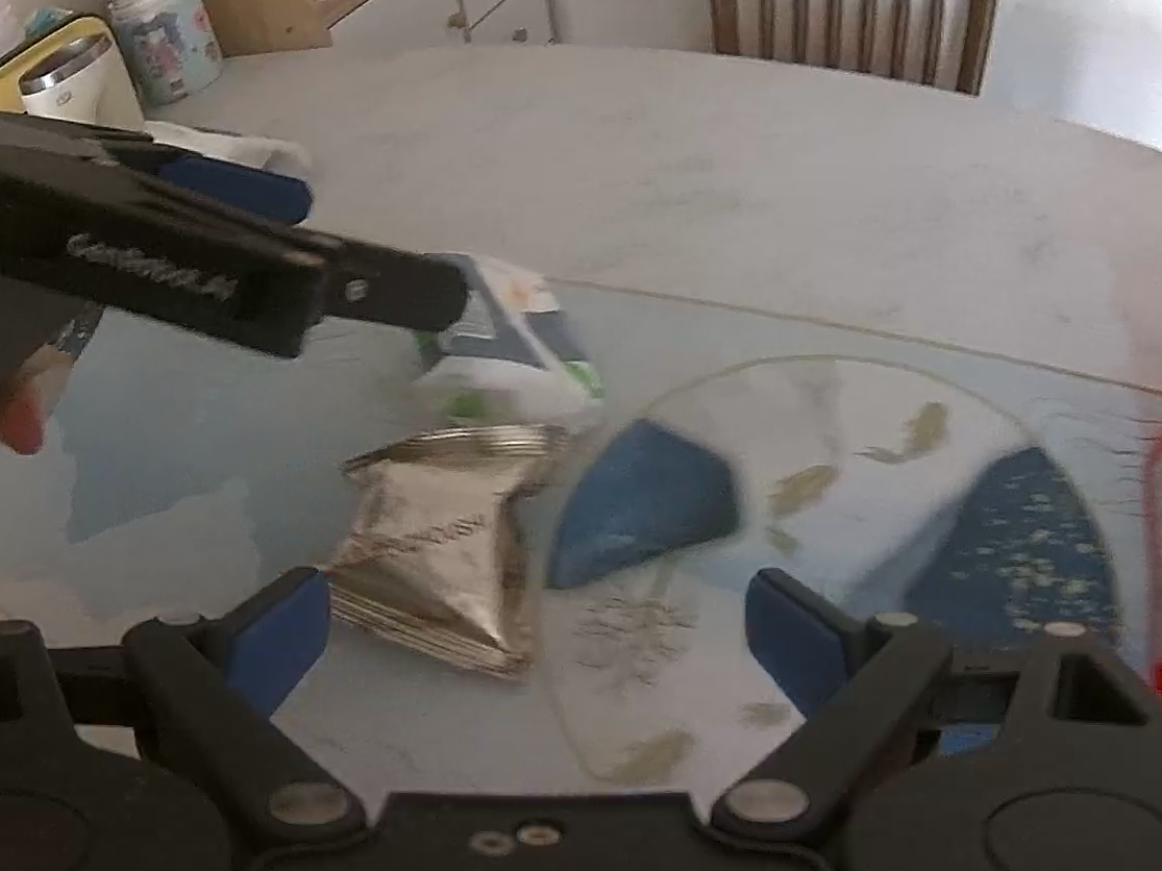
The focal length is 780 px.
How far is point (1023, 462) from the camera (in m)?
0.309
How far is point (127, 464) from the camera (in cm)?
38.6
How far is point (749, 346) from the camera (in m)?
0.380
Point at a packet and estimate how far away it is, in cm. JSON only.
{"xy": [427, 568], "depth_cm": 28.1}
